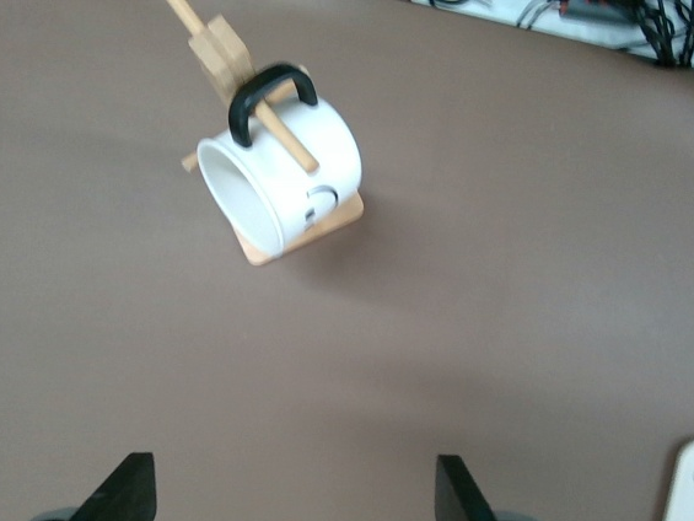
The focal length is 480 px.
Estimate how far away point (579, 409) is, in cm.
60.2
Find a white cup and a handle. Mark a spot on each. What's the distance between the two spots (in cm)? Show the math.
White cup: pixel (270, 202), depth ≈ 31.1 cm
Handle: pixel (252, 92), depth ≈ 28.7 cm
Difference across the image ≈ 6.2 cm
Depth difference = 31.1 - 28.7 = 2.4 cm
Distance = √(difference across the image² + depth difference²) = √(6.2² + 2.4²) = 6.6 cm
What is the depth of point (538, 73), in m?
0.60
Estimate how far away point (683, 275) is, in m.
0.60
